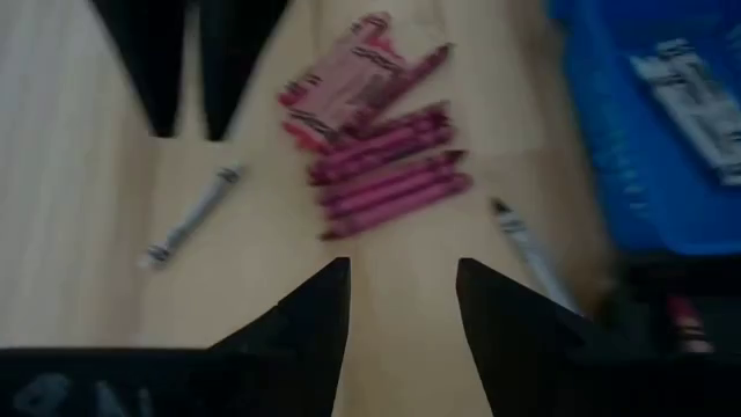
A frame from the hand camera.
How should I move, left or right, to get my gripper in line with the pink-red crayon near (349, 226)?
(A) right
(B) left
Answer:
B
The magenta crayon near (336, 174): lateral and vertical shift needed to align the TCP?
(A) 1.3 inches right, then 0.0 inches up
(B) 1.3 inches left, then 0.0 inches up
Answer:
B
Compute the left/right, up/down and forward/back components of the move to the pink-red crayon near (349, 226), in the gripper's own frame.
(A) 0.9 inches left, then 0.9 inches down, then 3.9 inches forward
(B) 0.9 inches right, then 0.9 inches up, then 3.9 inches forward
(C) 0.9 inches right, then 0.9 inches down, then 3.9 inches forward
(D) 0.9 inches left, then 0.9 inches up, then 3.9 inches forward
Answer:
A
